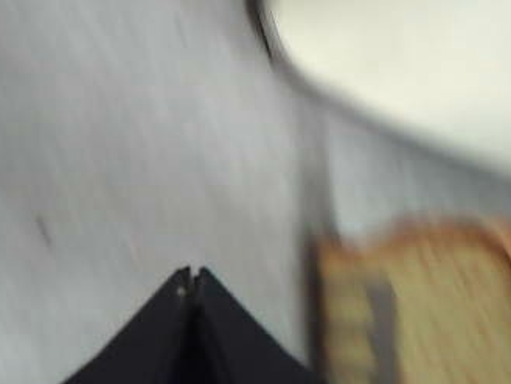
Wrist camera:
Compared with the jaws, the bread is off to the right.
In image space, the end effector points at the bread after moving down.
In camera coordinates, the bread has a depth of 26.1 cm.
